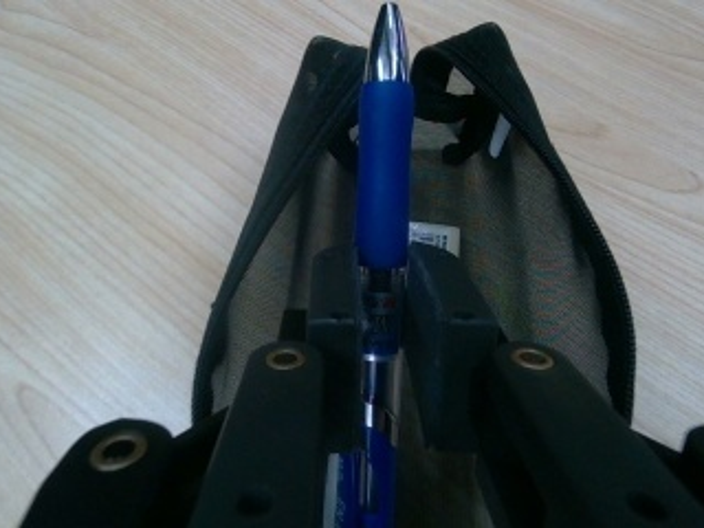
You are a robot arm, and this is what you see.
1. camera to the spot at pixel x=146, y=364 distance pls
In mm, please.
175
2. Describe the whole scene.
A pouch with dark edges and a greyish-brown lining lies on a pale wood-grain surface. In front of it, two black gripper jaws hold a blue pen with its shiny silver tip pointing toward the top of the picture. A small white label can be seen inside the pouch.
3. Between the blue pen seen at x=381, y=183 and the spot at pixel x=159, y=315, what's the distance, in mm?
123
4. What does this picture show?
A black gripper holds a blue pen with a silver tip over an open zippered pouch on a light wood-grain surface.
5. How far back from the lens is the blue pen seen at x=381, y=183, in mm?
96
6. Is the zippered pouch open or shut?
The pouch is open.
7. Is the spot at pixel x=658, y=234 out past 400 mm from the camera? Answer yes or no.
No.
